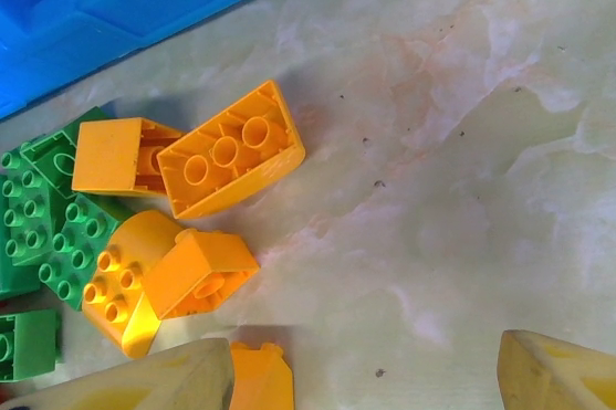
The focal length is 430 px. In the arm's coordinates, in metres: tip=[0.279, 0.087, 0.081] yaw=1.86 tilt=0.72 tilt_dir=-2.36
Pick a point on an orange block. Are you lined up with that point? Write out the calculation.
Orange block: pixel (205, 269)
Where the gripper would land, going straight down: (438, 318)
Error right in the image ≈ -0.079 m
Error up in the image ≈ 0.019 m
Image right, in the arm's axes = (cos(yaw), sin(yaw)) = (cos(1.86), sin(1.86)) = (-0.285, 0.958)
Image up, in the arm's axes = (-sin(yaw), cos(yaw)) = (-0.958, -0.285)
Move = error right · image right + error up · image up = -0.079 · (-0.285, 0.958) + 0.019 · (-0.958, -0.285) = (0.004, -0.081) m
Goal = tip + move = (0.279, 0.087) + (0.004, -0.081) = (0.283, 0.006) m
Length of the move = √(0.004² + (-0.081)²) = 0.081 m
Lined up (within 0.02 m)? 0.081 ≥ 0.02, so no
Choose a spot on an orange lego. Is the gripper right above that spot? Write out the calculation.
Orange lego: pixel (247, 147)
Where the gripper would land, going straight down: (438, 318)
Error right in the image ≈ -0.071 m
Error up in the image ≈ 0.068 m
Image right, in the arm's axes = (cos(yaw), sin(yaw)) = (cos(1.86), sin(1.86)) = (-0.285, 0.958)
Image up, in the arm's axes = (-sin(yaw), cos(yaw)) = (-0.958, -0.285)
Move = error right · image right + error up · image up = -0.071 · (-0.285, 0.958) + 0.068 · (-0.958, -0.285) = (-0.045, -0.087) m
Goal = tip + move = (0.279, 0.087) + (-0.045, -0.087) = (0.234, 0.000) m
Length of the move = √((-0.045)² + (-0.087)²) = 0.098 m
Lined up (within 0.02 m)? 0.098 ≥ 0.02, so no
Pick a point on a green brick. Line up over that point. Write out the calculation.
Green brick: pixel (28, 334)
Where the gripper would land, going straight down: (438, 318)
Error right in the image ≈ -0.197 m
Error up in the image ≈ -0.009 m
Image right, in the arm's axes = (cos(yaw), sin(yaw)) = (cos(1.86), sin(1.86)) = (-0.285, 0.958)
Image up, in the arm's axes = (-sin(yaw), cos(yaw)) = (-0.958, -0.285)
Move = error right · image right + error up · image up = -0.197 · (-0.285, 0.958) + (-0.009) · (-0.958, -0.285) = (0.065, -0.186) m
Goal = tip + move = (0.279, 0.087) + (0.065, -0.186) = (0.344, -0.099) m
Length of the move = √(0.065² + (-0.186)²) = 0.197 m
Lined up already (within 0.02 m)? 0.197 ≥ 0.02, so no
